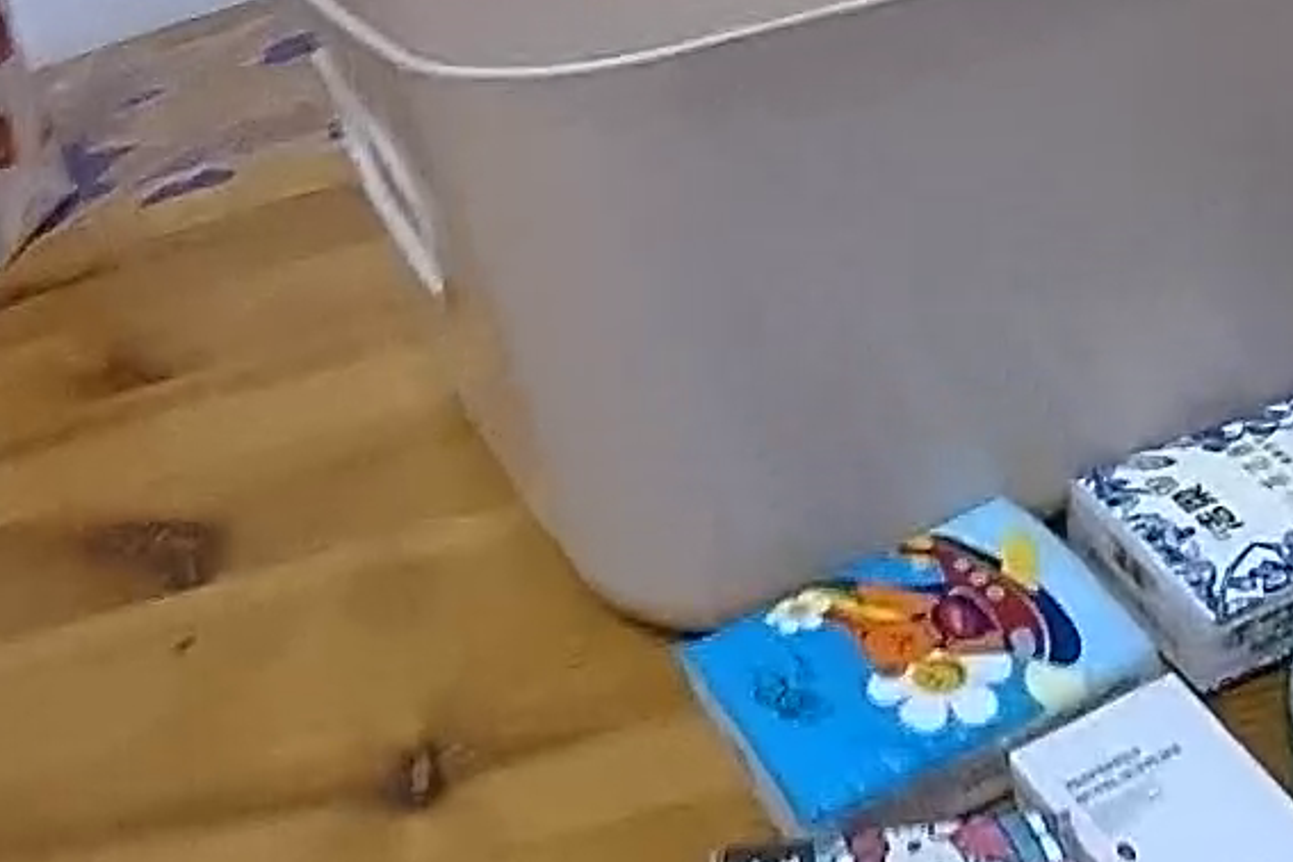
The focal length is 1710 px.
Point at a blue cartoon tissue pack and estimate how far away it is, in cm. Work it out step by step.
Location: (911, 655)
Edge pixels: (736, 751), (1095, 572)
Apparent size = √((1095 − 736)² + (751 − 572)²) = 401 px
Actual size ≈ 6.8 cm
Distance from the camera = focal length × actual size / apparent size = 1710 × 6.8 / 401 = 29.0 cm
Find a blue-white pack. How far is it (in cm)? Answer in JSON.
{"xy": [1218, 518], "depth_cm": 29.0}
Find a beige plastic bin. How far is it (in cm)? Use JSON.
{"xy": [1070, 96], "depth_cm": 25.5}
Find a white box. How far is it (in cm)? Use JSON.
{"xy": [1184, 838], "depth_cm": 24.9}
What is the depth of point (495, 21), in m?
0.407
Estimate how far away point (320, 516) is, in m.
0.367
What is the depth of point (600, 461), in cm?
28.1
